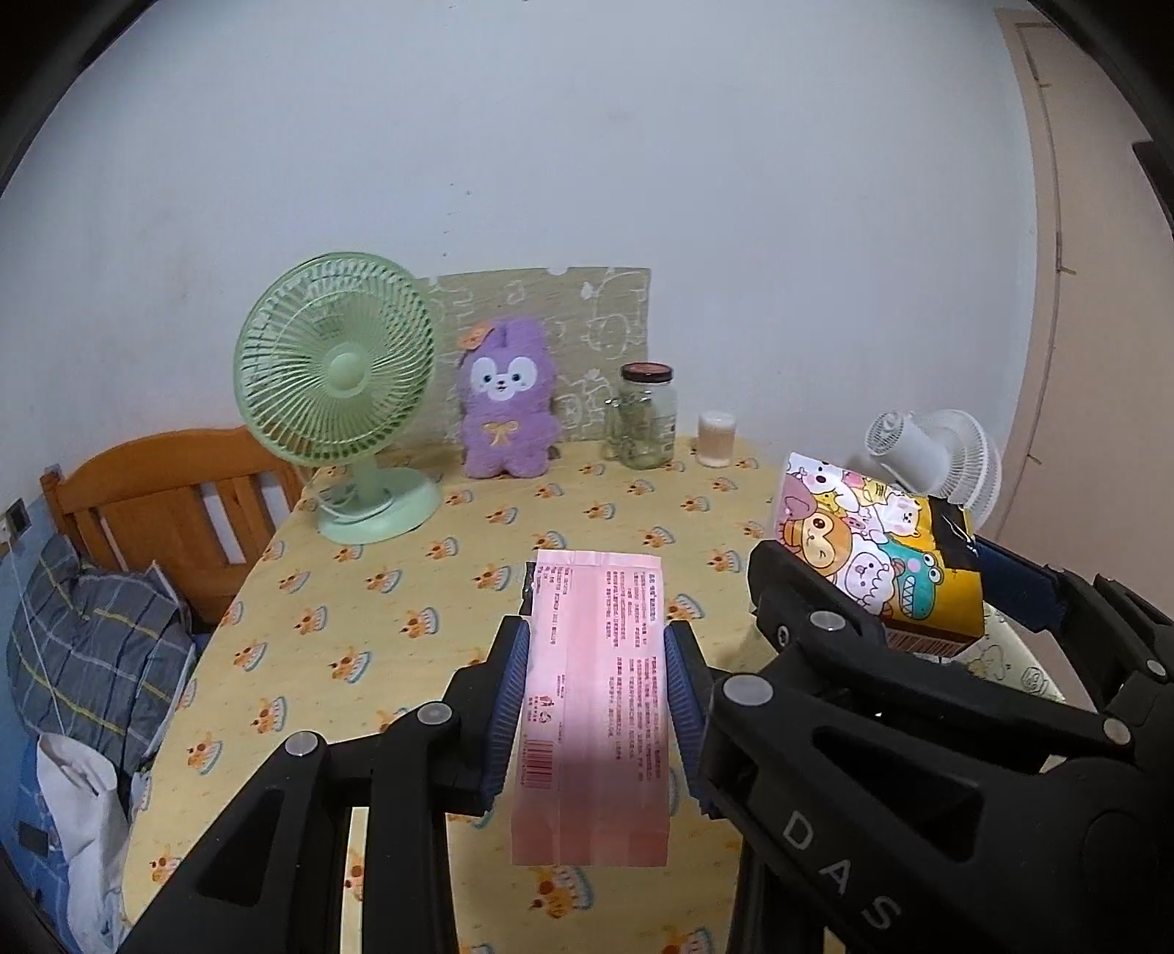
Horizontal move in the image needed to bring the white fan at pixel (x=935, y=452) to the purple plush toy: left.
Carrying the purple plush toy to the green desk fan at pixel (x=332, y=362) means a horizontal move to the left in the frame.
If the pink tissue pack were picked up and set down at the white fan at pixel (x=935, y=452), it would have traveled across the image to the right.
the green desk fan at pixel (x=332, y=362) is the destination; in depth from the camera, the purple plush toy goes closer
toward the pink tissue pack, the camera-relative depth direction for the purple plush toy: closer
